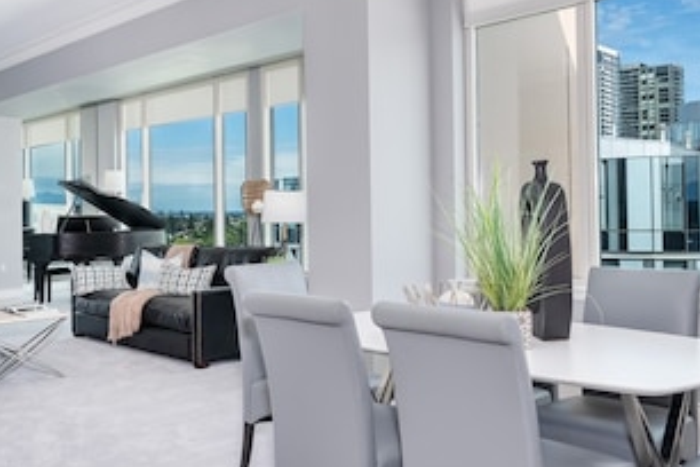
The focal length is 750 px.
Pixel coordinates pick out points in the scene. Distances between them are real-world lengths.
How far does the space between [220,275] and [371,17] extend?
7.95ft

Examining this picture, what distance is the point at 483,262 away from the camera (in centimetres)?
261

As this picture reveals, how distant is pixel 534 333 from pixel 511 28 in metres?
2.76

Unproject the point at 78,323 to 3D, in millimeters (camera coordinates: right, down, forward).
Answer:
(-2452, 809, 6689)

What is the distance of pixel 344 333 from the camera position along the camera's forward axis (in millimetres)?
2150

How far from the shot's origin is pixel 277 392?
8.03ft

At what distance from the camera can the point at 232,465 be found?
3444 mm

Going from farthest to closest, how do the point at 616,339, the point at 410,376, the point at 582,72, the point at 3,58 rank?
1. the point at 3,58
2. the point at 582,72
3. the point at 616,339
4. the point at 410,376

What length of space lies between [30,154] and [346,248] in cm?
883

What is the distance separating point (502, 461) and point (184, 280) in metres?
4.50

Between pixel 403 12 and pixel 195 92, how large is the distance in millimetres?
4420

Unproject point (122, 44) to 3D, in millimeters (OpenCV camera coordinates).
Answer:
(-2082, -1727, 6666)

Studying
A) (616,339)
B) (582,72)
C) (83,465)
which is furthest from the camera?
(582,72)

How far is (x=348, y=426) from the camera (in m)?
2.22

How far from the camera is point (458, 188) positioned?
16.4ft

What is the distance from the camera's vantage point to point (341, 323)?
212 centimetres

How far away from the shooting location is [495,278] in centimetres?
259

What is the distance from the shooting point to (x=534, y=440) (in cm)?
184

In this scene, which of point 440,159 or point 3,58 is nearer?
point 440,159

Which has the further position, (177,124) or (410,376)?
(177,124)

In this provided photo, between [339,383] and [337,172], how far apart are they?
2.78 metres

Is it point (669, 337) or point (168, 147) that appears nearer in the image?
point (669, 337)

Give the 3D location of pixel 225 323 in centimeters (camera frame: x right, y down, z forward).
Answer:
(-93, 67, 557)
